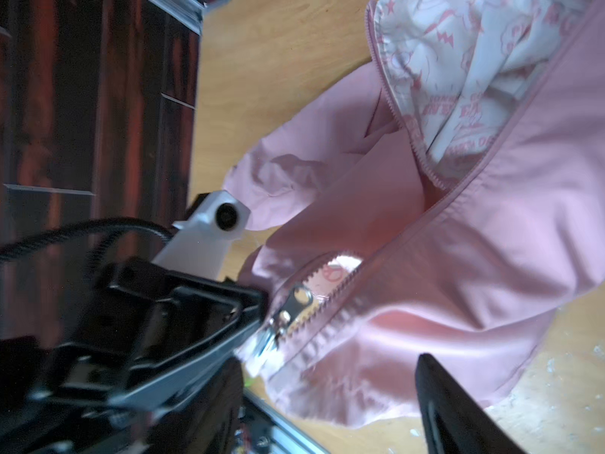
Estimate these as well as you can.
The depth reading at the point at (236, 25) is 51.8 cm.
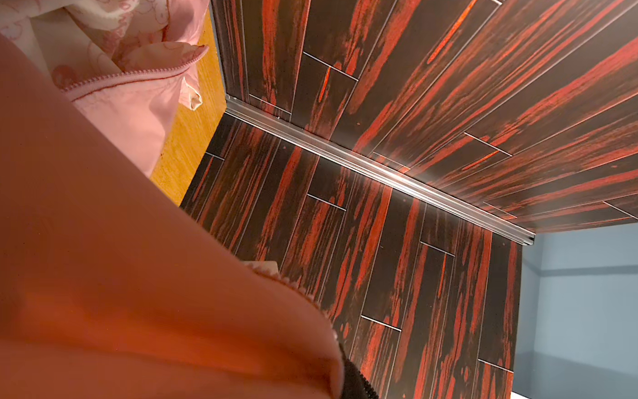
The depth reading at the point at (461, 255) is 84.4 cm.
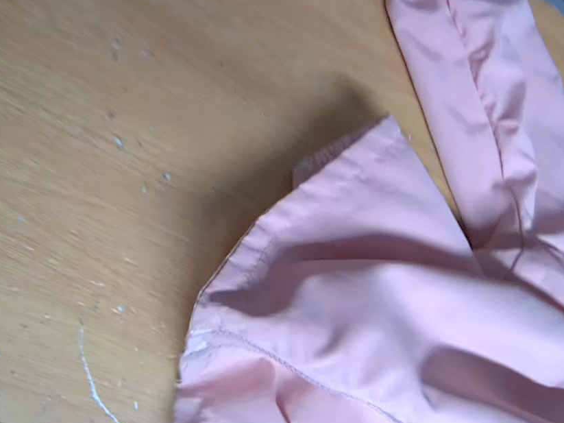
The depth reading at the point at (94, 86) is 30.2 cm.
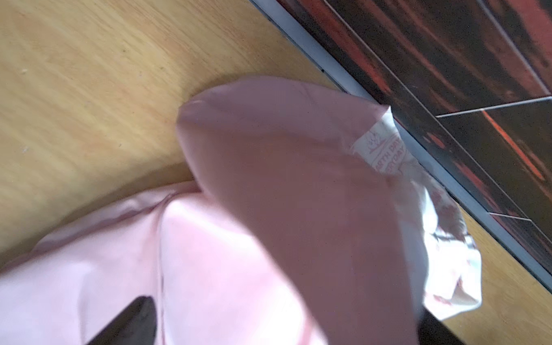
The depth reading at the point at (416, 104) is 33.4 cm.
